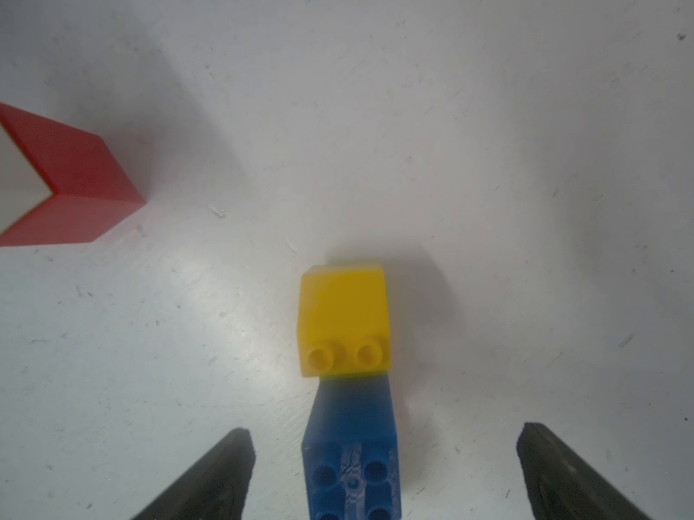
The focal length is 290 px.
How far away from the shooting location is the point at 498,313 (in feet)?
0.483

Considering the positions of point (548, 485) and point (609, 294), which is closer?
point (548, 485)

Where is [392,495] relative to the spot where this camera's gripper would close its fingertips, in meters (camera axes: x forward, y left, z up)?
(0.000, -0.008, -0.019)

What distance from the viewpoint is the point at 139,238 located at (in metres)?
0.134

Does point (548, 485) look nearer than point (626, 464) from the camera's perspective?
Yes

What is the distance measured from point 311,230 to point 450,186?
0.068m

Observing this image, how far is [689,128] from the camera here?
13.9cm

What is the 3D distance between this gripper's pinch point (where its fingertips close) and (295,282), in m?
0.070

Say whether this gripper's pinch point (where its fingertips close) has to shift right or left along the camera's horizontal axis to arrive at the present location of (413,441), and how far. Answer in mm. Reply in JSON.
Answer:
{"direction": "right", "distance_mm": 29}

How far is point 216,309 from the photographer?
0.459 ft

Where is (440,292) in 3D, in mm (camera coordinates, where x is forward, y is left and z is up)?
(144, -47, -15)

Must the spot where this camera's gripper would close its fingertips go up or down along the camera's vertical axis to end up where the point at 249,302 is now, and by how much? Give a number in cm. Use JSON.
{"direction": "up", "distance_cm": 3.3}

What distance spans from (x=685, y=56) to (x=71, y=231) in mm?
276

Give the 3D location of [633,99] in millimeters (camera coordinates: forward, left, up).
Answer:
(136, -135, 71)

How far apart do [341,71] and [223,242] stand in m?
0.088

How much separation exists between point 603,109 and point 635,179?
1.43 inches

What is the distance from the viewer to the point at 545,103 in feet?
0.439

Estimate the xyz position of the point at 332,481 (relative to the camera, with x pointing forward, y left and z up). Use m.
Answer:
(0.093, 0.005, -0.067)

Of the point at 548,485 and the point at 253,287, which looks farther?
the point at 253,287

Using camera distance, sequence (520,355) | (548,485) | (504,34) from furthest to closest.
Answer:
1. (520,355)
2. (504,34)
3. (548,485)

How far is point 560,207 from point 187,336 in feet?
0.624

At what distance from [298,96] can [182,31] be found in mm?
51

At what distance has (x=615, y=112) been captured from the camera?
0.136 m

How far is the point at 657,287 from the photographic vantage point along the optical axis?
14.9 cm

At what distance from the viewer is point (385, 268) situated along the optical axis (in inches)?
5.54

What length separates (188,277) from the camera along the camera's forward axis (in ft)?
0.450

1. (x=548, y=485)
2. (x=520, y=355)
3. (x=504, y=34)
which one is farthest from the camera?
(x=520, y=355)
